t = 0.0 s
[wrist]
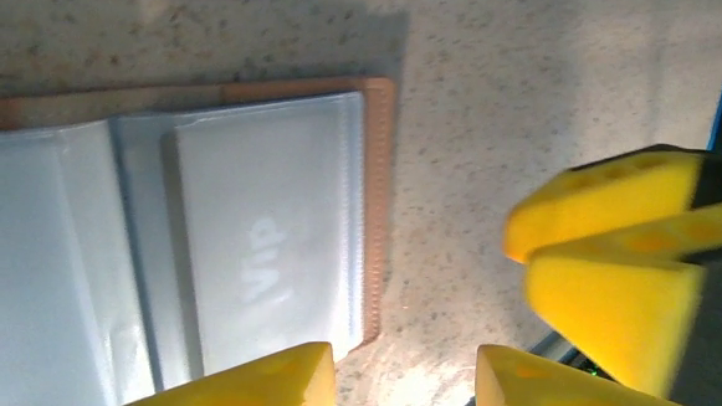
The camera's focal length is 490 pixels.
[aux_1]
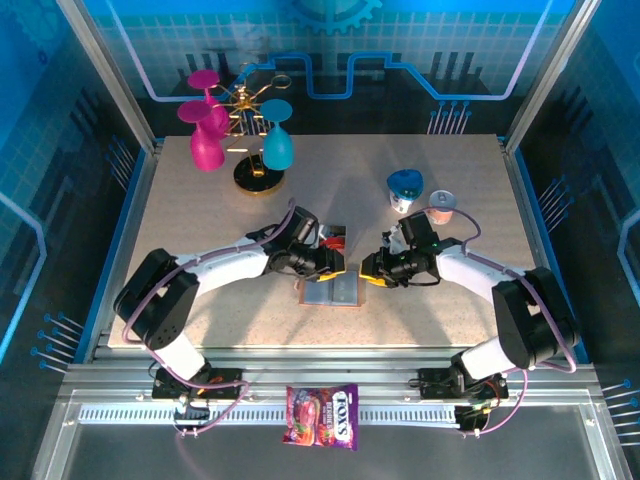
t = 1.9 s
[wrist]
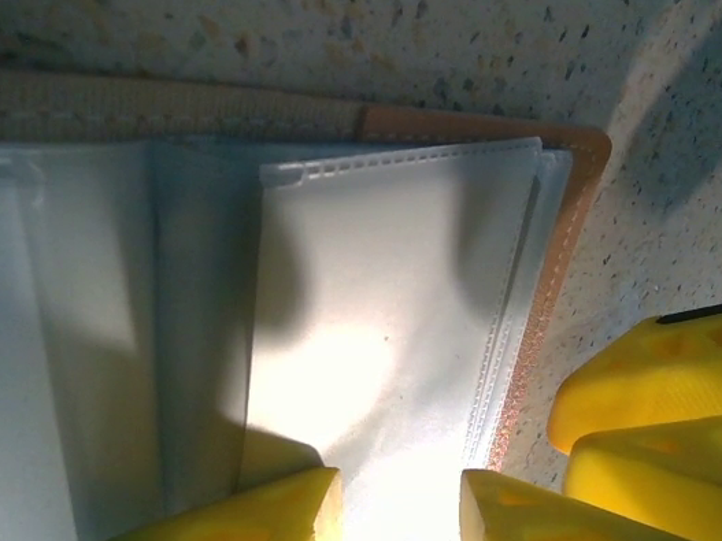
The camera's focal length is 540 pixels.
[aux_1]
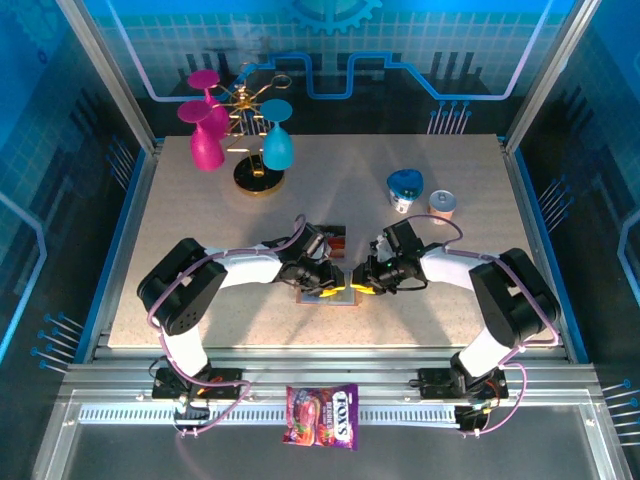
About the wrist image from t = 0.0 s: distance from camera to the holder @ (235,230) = 13.0 cm
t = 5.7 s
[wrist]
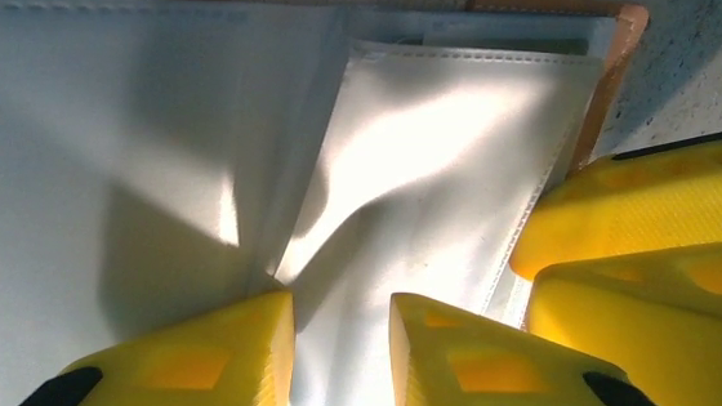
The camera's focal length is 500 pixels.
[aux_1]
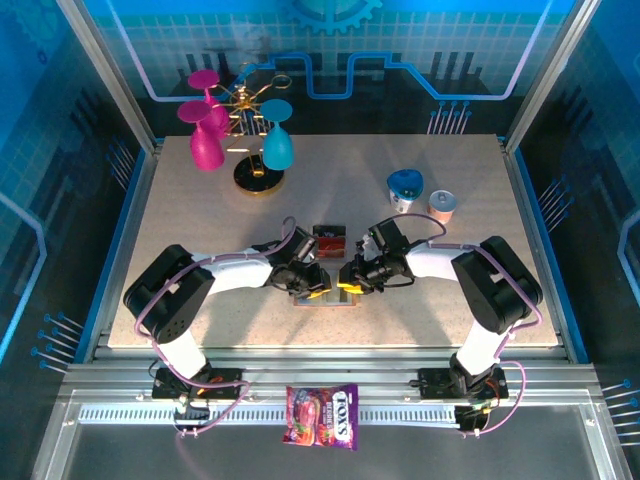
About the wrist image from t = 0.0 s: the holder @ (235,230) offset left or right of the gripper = left: 4.6 cm
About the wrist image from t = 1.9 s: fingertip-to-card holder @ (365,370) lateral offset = left: 0.6 cm
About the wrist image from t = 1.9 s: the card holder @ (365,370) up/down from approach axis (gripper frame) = up: 2.2 cm
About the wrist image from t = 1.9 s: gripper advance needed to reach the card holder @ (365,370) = 0.6 cm
